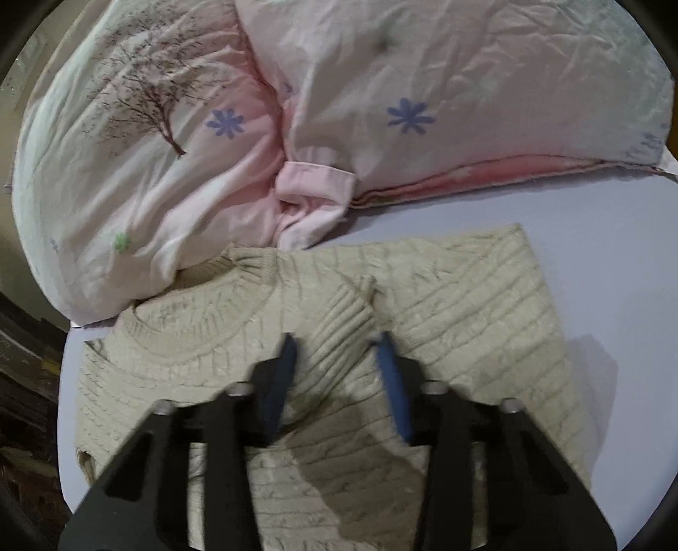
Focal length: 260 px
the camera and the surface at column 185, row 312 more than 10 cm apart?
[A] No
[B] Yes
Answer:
B
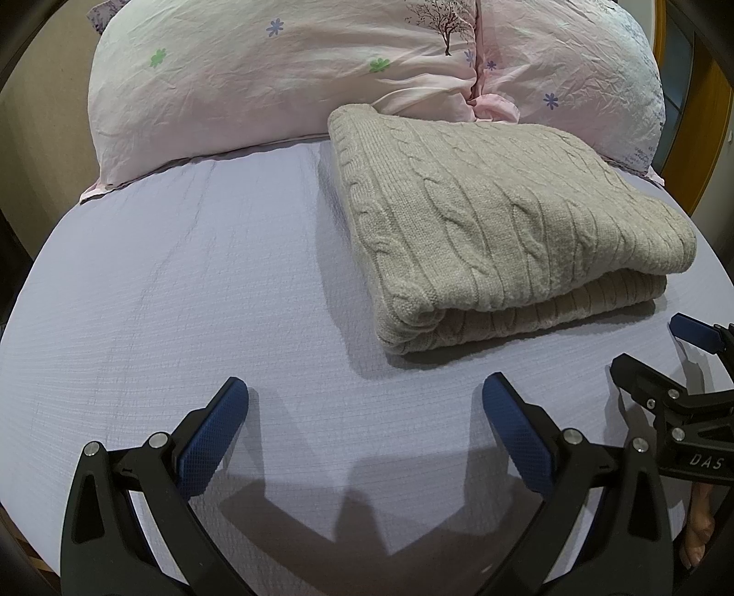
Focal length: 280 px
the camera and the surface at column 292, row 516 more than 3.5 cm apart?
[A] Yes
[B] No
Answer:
A
